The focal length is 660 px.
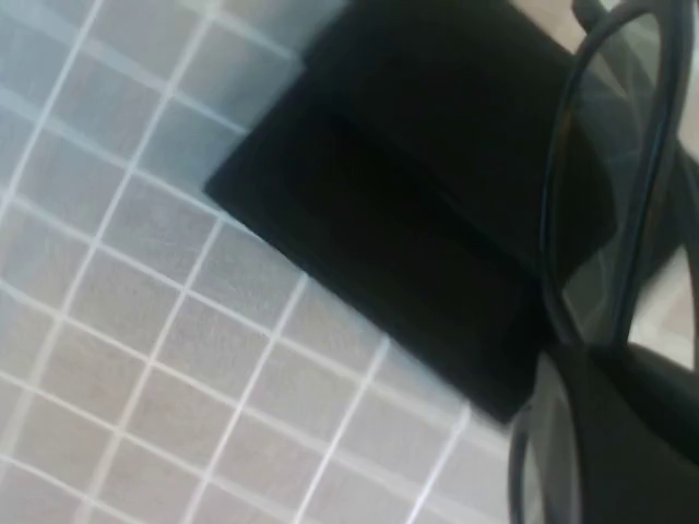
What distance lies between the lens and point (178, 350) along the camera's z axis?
327 millimetres

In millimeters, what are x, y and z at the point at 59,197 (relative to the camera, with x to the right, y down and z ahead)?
(-141, -39, 328)

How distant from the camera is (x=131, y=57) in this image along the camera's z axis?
1.052 ft

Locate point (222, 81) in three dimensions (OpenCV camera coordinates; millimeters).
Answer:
(-59, -92, 315)

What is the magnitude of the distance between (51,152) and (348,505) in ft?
0.743

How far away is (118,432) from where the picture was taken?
1.099 ft

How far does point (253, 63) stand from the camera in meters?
0.313

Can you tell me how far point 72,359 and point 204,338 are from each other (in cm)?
6.9

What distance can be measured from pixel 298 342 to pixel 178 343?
6.0 cm

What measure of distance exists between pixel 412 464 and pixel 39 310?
20.0 cm

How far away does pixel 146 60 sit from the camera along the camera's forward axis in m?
0.319

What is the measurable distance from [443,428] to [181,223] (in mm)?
161

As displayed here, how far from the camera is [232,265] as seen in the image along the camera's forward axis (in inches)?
12.67

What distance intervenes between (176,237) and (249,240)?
36 mm

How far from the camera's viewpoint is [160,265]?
0.326m

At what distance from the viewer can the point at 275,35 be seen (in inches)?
12.27

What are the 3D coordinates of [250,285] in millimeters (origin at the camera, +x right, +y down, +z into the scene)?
(-47, 4, 321)

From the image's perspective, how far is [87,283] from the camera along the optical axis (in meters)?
0.331
